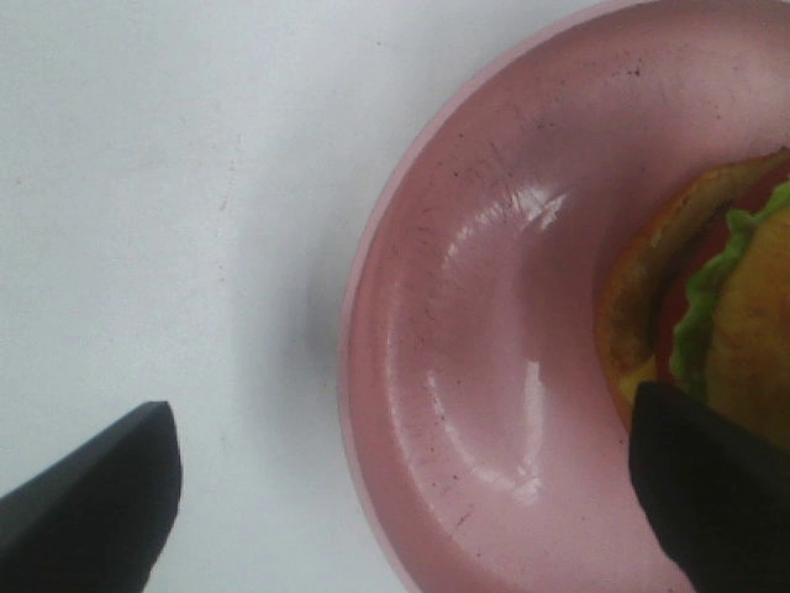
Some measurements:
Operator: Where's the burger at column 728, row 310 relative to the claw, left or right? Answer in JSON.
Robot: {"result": "right"}
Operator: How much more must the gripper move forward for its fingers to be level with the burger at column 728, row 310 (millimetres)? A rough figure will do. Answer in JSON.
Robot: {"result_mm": 16}
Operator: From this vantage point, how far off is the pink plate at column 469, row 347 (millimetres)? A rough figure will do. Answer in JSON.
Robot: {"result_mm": 192}
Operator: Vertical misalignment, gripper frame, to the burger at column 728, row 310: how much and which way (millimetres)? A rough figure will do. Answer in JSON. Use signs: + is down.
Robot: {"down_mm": -18}
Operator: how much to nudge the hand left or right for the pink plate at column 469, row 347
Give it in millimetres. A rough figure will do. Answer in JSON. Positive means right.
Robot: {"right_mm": 24}
